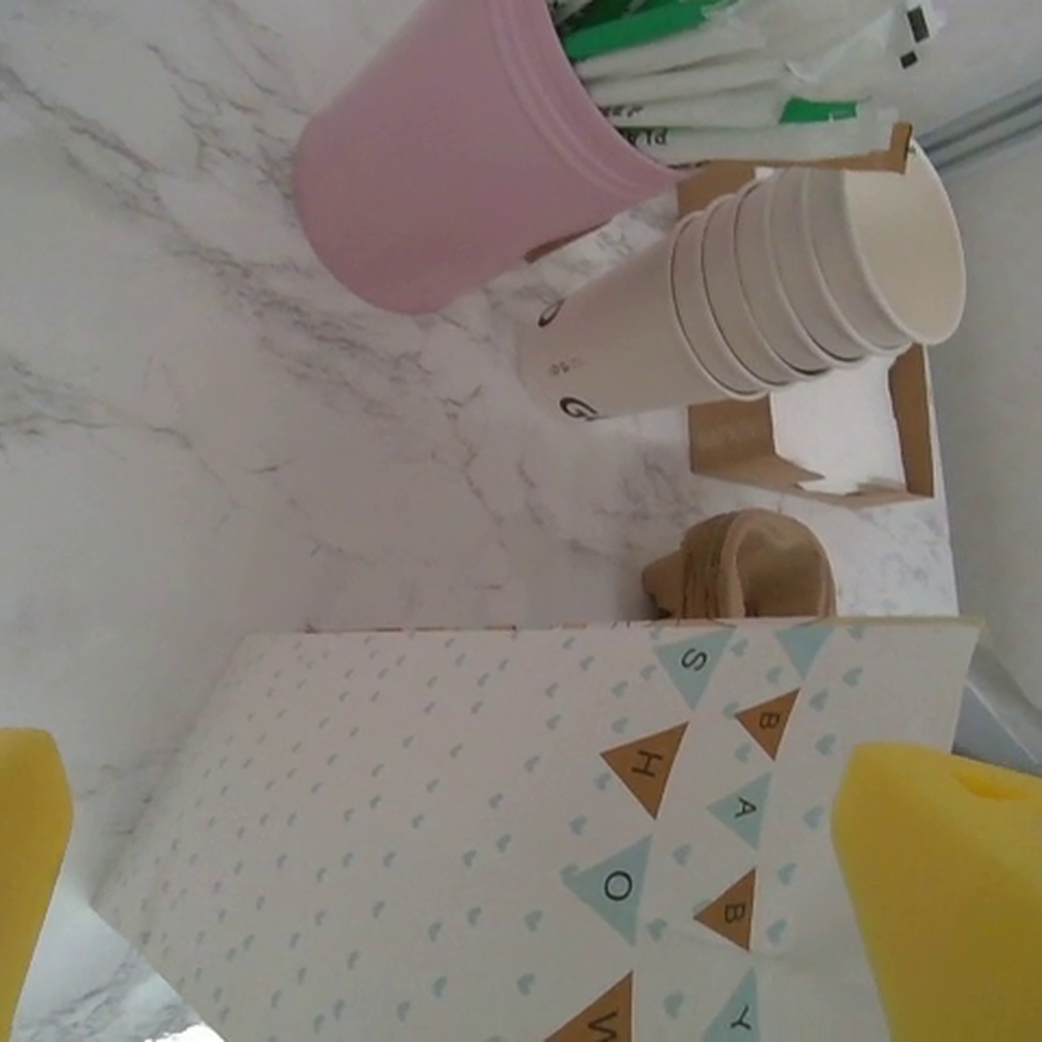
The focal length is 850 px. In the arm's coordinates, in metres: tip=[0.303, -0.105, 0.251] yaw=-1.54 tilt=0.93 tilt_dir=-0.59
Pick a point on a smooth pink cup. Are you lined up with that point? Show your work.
Smooth pink cup: pixel (463, 153)
Where the gripper would land if it went straight down: (15, 719)
Error right in the image ~ 0.108 m
Error up in the image ~ 0.202 m
Image right, in the arm's axes = (cos(yaw), sin(yaw)) = (cos(-1.54), sin(-1.54)) = (0.031, -1.000)
Image up, in the arm's axes = (-sin(yaw), cos(yaw)) = (1.000, 0.031)
Move = error right * image right + error up * image up = 0.108 * (0.031, -1.000) + 0.202 * (1.000, 0.031) = (0.205, -0.102) m
Target = tip + move = (0.303, -0.105) + (0.205, -0.102) = (0.508, -0.207) m
Distance to move = sqrt(0.205**2 + (-0.102)**2) = 0.229 m
Lined up (within 0.02 m)? 0.229 >= 0.02, so no
